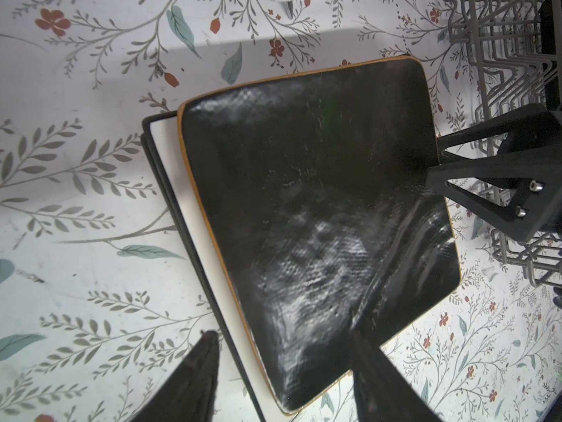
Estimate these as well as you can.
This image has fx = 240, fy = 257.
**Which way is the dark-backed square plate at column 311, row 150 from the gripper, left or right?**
right

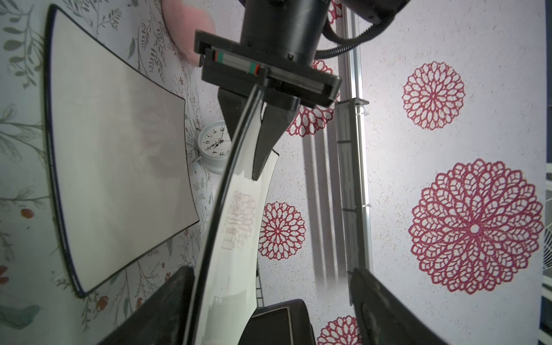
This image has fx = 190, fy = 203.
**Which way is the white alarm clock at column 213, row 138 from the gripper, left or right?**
left

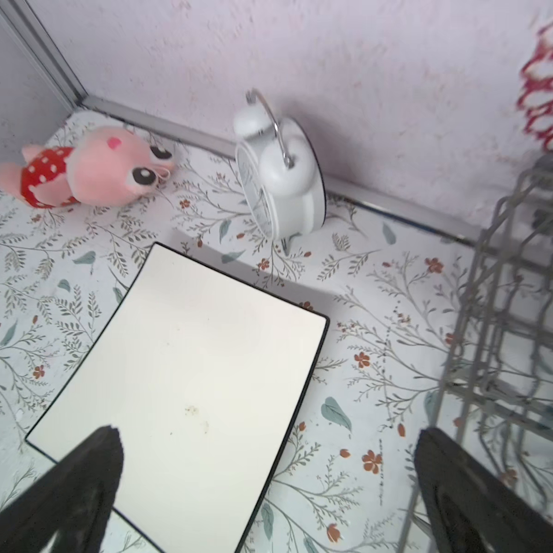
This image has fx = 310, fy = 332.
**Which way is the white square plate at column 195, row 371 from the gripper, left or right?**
left

